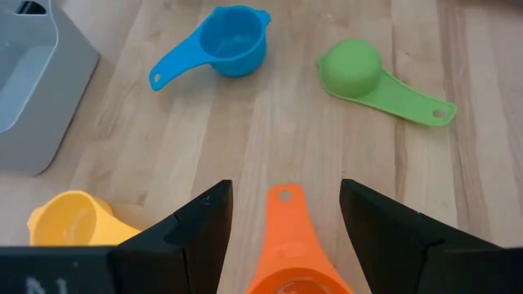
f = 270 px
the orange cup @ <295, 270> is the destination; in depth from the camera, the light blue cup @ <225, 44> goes closer
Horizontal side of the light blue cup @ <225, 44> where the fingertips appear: right
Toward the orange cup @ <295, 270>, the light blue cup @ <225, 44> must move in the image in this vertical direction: down.
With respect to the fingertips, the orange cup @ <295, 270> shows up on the right side of the frame.
